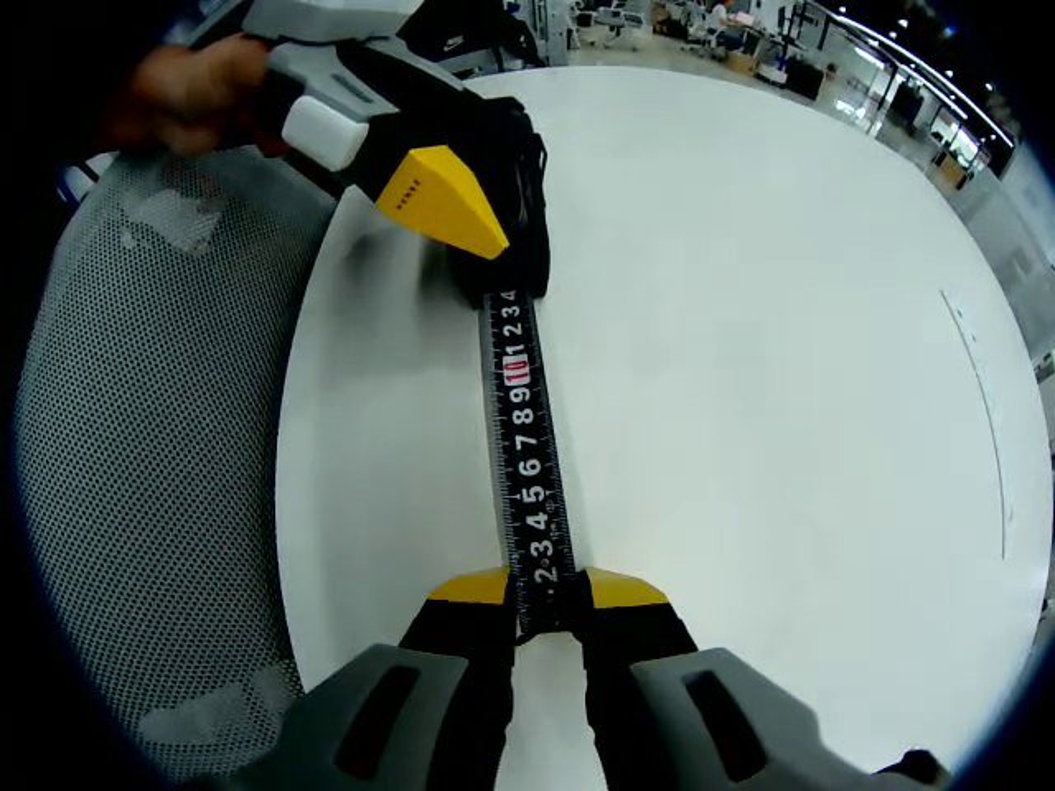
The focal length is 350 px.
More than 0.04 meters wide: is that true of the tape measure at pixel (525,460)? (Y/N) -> N
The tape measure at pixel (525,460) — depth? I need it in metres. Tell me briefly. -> Along the camera's viewing axis, the tape measure at pixel (525,460) is 0.129 meters out.
